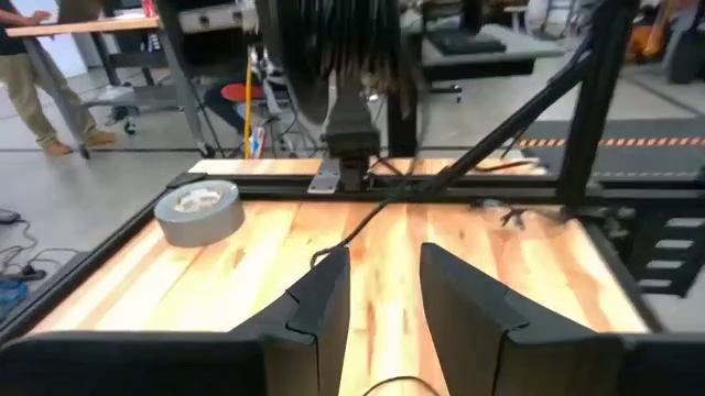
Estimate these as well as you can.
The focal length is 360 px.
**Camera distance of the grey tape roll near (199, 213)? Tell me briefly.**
22.1 inches.

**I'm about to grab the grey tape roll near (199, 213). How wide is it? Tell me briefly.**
Best guess: 5.0 inches.

